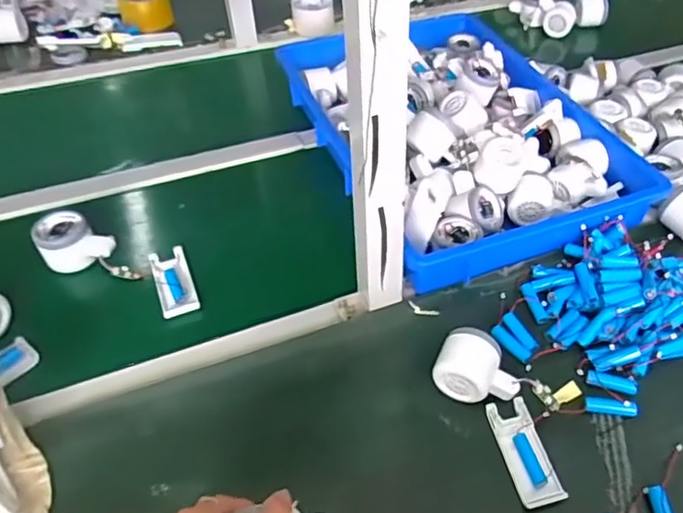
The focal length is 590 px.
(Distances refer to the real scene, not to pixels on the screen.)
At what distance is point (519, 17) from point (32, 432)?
1178mm

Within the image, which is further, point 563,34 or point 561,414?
point 563,34

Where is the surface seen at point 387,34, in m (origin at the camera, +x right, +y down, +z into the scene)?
(0.035, -0.166, 0.441)

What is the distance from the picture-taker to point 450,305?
670mm

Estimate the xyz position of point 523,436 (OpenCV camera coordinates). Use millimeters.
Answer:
(175, 172, 545)

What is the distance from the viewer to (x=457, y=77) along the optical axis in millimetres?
889

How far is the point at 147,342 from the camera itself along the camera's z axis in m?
0.687

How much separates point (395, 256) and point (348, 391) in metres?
0.148

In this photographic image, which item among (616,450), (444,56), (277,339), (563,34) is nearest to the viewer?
(616,450)

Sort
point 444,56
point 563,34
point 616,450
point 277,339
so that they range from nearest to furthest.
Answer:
point 616,450
point 277,339
point 444,56
point 563,34

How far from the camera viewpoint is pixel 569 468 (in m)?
0.526

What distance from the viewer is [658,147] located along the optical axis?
0.827 metres

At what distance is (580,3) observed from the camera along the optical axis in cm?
121.7

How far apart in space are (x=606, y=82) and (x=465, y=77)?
28.1 centimetres

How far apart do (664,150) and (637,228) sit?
0.139 metres

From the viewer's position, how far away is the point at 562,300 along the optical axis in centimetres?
65.4

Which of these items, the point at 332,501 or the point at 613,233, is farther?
the point at 613,233

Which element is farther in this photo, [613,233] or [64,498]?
[613,233]

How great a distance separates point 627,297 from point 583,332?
6.4cm

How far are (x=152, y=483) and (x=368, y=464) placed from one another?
196 millimetres

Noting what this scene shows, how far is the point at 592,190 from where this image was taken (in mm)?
740

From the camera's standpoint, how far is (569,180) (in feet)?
2.472

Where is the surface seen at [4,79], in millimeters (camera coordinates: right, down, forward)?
(-592, -315, 1130)
